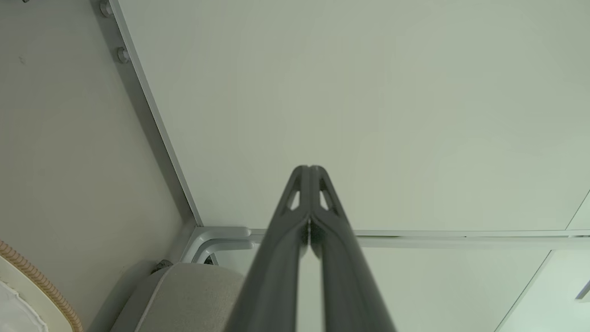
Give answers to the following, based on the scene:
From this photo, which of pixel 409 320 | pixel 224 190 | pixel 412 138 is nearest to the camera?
pixel 412 138

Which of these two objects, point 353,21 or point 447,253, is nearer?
point 353,21

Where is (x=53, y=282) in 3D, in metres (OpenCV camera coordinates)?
(-0.431, 0.208, 0.493)

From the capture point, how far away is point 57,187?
0.494 metres

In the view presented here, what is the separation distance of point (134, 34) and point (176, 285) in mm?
562

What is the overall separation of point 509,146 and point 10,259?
34.97 inches

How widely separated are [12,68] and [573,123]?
1032 millimetres

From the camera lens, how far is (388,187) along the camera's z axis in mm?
765

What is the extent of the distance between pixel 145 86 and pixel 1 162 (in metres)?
0.320

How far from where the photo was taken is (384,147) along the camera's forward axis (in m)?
0.693

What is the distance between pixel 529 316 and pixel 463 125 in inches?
36.81

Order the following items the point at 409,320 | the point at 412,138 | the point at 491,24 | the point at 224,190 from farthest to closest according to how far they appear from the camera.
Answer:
the point at 409,320 > the point at 224,190 > the point at 412,138 > the point at 491,24

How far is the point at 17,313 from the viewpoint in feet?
1.151

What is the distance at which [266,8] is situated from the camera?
54.5 cm

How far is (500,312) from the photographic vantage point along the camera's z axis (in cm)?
102.4

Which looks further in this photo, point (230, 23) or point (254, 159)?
point (254, 159)

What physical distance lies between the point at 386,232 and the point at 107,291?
29.68 inches

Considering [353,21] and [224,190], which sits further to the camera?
[224,190]

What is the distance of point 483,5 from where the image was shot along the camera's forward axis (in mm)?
477

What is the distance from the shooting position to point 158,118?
28.47 inches

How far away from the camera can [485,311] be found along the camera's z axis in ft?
3.378

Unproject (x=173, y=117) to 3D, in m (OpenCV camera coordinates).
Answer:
(-0.312, -0.126, 0.725)

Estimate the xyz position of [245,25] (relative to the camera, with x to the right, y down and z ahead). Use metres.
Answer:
(-0.101, -0.289, 0.569)
